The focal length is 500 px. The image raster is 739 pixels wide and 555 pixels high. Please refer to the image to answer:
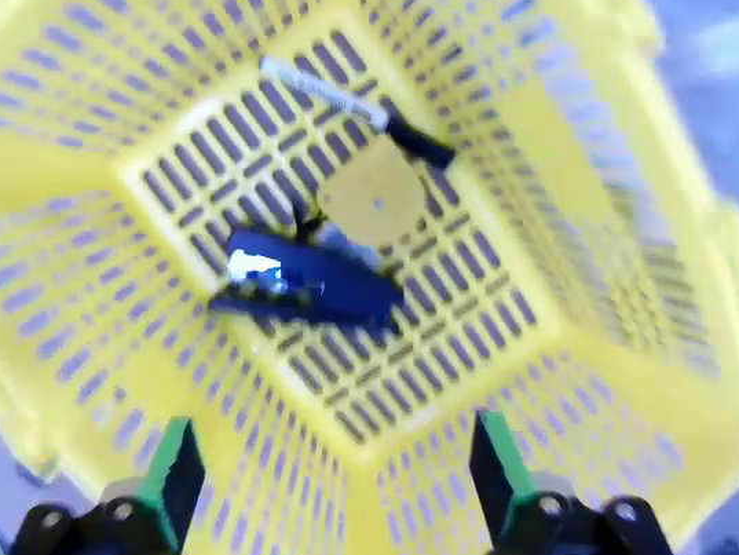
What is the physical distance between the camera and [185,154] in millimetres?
258

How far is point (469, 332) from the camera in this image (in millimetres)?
303

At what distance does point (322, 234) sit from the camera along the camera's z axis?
27.3 centimetres

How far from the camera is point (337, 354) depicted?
0.303 meters

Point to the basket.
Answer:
(70, 103)

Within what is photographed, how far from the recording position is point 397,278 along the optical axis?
289 millimetres

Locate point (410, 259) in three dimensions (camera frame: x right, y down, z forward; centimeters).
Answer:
(2.4, -1.0, 28.8)

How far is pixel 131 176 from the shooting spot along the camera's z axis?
257 millimetres

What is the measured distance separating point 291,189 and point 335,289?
0.060m

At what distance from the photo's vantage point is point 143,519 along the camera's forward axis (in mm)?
89

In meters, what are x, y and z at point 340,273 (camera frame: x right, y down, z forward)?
(-0.015, -0.002, 0.267)

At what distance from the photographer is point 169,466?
111mm

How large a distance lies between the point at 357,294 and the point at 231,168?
0.097 meters
